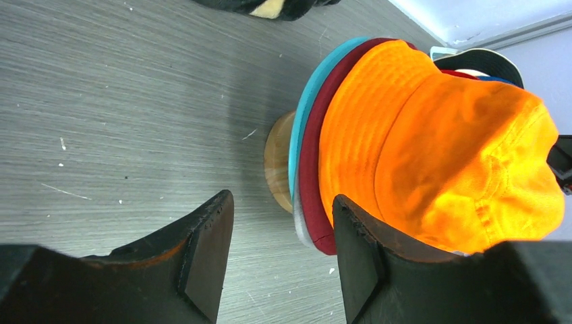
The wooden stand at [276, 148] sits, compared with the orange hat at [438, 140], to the left in the photo.
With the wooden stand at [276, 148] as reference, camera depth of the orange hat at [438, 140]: closer.
